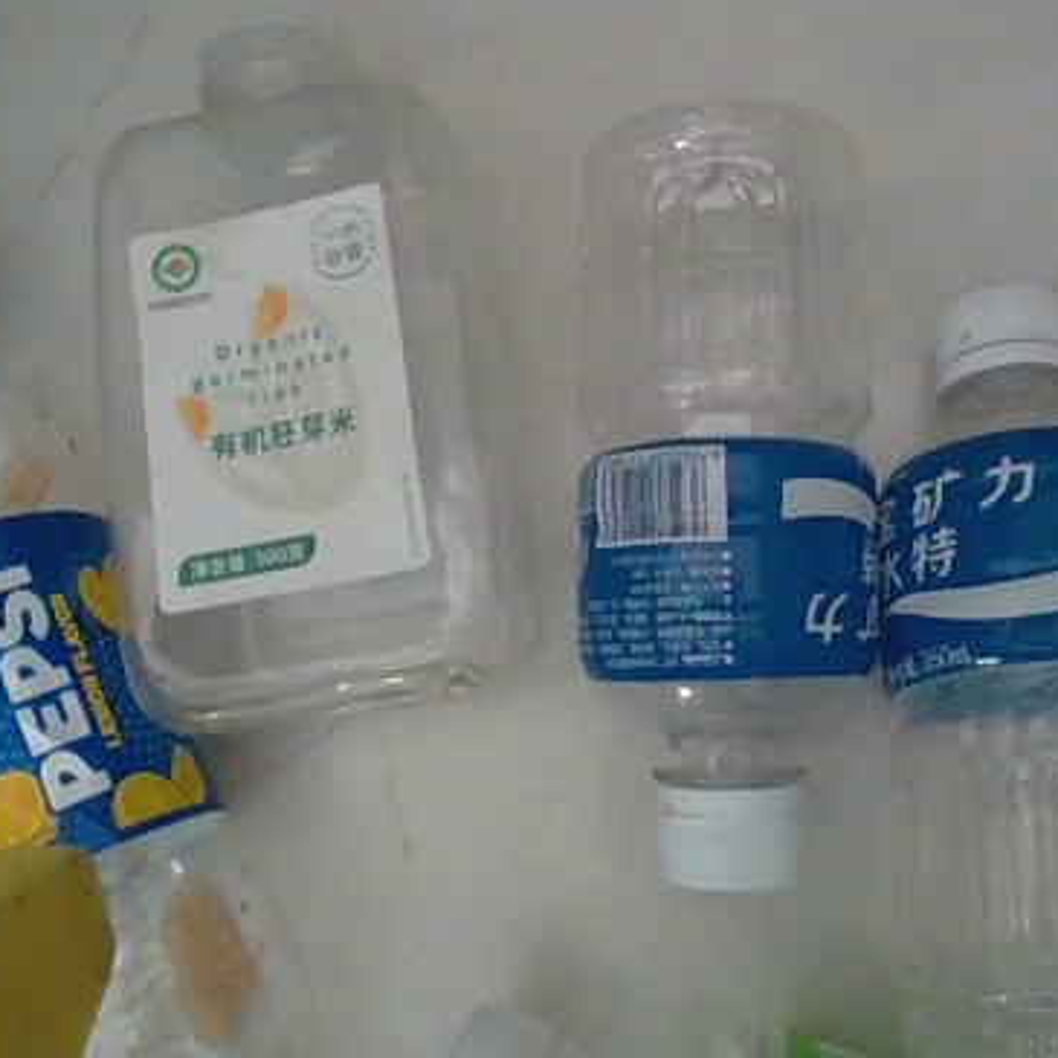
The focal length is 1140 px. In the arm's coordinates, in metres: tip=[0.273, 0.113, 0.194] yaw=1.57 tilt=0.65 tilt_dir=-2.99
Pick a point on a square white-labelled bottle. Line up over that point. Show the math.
Square white-labelled bottle: at (282, 386)
Where the gripper would land: (742, 790)
Gap right in the picture: about -0.098 m
Gap up in the picture: about 0.083 m
Picture right, in the arm's axes = (cos(yaw), sin(yaw)) = (cos(1.57), sin(1.57)) = (0.001, 1.000)
Picture up, in the arm's axes = (-sin(yaw), cos(yaw)) = (-1.000, 0.001)
Move = gap right * picture right + gap up * picture up = -0.098 * (0.001, 1.000) + 0.083 * (-1.000, 0.001) = (-0.083, -0.098) m
New position = tip + move = (0.273, 0.113) + (-0.083, -0.098) = (0.190, 0.015) m
Distance to move = sqrt((-0.083)^2 + (-0.098)^2) = 0.128 m
Lined up to begin with (within 0.02 m)? 0.128 >= 0.02, so no
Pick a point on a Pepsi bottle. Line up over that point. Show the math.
Pepsi bottle: at (7, 676)
Where the gripper would land: (742, 790)
Gap right in the picture: about -0.152 m
Gap up in the picture: about 0.021 m
Picture right, in the arm's axes = (cos(yaw), sin(yaw)) = (cos(1.57), sin(1.57)) = (0.001, 1.000)
Picture up, in the arm's axes = (-sin(yaw), cos(yaw)) = (-1.000, 0.001)
Move = gap right * picture right + gap up * picture up = -0.152 * (0.001, 1.000) + 0.021 * (-1.000, 0.001) = (-0.021, -0.152) m
New position = tip + move = (0.273, 0.113) + (-0.021, -0.152) = (0.252, -0.039) m
Distance to move = sqrt((-0.021)^2 + (-0.152)^2) = 0.153 m
Lined up to begin with (within 0.02 m)? 0.153 >= 0.02, so no
